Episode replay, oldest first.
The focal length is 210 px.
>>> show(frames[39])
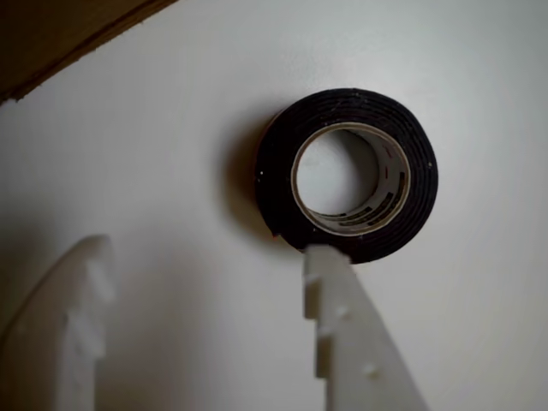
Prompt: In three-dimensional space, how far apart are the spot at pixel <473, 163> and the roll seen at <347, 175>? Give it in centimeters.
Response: 10.9 cm

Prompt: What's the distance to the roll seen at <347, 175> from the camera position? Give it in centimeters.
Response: 18.2 cm

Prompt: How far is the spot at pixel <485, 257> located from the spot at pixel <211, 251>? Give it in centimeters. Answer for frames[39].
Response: 24.0 cm

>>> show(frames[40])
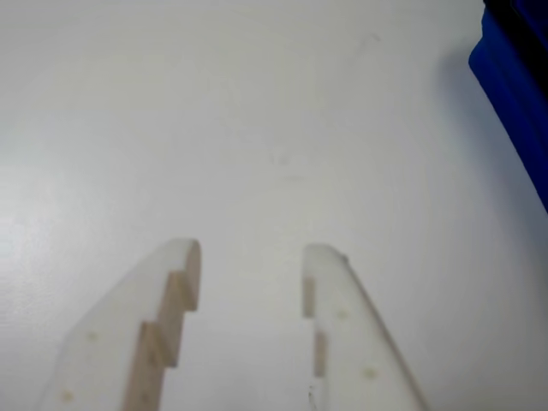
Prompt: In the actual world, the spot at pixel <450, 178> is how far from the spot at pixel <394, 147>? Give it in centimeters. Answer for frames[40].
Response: 8.2 cm

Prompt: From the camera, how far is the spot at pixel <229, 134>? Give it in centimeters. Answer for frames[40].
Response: 27.3 cm

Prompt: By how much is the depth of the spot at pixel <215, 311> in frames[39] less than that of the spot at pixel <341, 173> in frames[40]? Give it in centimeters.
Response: 9.4 cm

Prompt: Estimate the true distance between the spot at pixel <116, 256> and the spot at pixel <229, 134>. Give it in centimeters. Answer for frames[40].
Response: 20.0 cm

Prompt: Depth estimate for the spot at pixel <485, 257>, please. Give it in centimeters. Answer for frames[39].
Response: 18.6 cm

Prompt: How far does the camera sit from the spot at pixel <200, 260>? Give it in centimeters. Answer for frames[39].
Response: 17.1 cm

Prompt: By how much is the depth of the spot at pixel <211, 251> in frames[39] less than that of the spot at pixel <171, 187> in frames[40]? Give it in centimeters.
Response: 9.0 cm

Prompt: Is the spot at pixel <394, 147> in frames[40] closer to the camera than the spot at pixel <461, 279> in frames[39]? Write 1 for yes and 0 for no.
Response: 0

